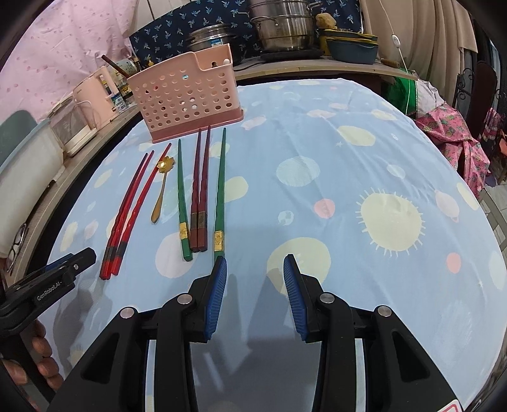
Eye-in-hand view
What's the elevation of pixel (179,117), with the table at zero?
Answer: 0.035 metres
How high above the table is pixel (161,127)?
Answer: 0.027 metres
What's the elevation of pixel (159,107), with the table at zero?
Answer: 0.067 metres
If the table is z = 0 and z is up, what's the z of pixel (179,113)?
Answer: 0.042 metres
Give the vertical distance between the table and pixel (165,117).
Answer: 0.044 metres
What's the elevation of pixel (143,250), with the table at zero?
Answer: 0.000 metres
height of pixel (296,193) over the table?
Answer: 0.000 metres
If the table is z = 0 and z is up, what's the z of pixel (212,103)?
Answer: 0.040 metres
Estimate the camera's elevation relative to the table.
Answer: 0.135 metres
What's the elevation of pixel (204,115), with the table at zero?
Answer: 0.023 metres
